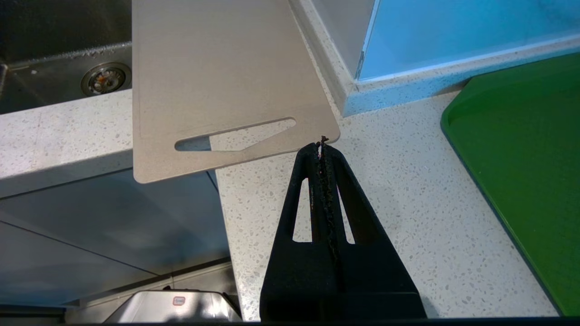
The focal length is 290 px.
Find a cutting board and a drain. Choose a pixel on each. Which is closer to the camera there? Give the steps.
Cutting board: at (226, 78), depth ~ 42.8 cm
Drain: at (107, 76), depth ~ 75.9 cm
Compare the depths: 42.8 < 75.9
Answer: cutting board
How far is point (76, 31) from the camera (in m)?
0.742
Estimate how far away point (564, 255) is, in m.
0.304
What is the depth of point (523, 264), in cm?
30.6
